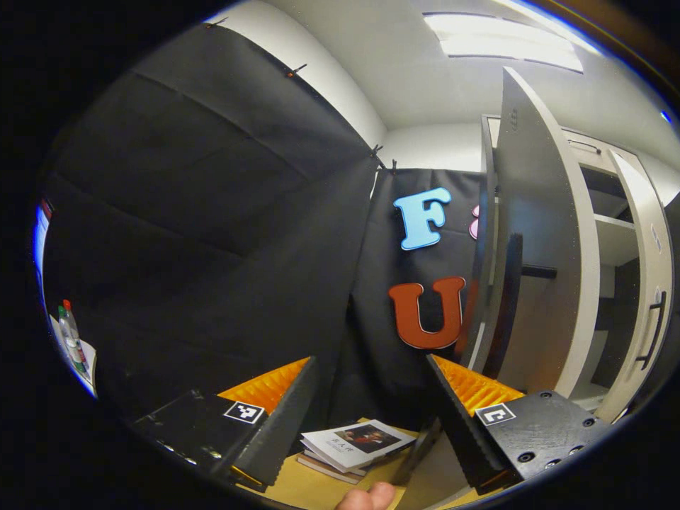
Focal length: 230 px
The surface at (367,248) closer than 200 cm to the lens? Return a boolean.

true

camera to the surface at (375,405) distance pls
(in centimetres)

81.1 cm

Is it the surface at (404,192) or the surface at (338,276) that's closer to the camera?

the surface at (338,276)

What is the distance between the camera and the surface at (360,240), in centimetres?

101.9 cm

What depth would a depth sensor at the camera report for the surface at (494,175), in centimetres?

34.9 cm

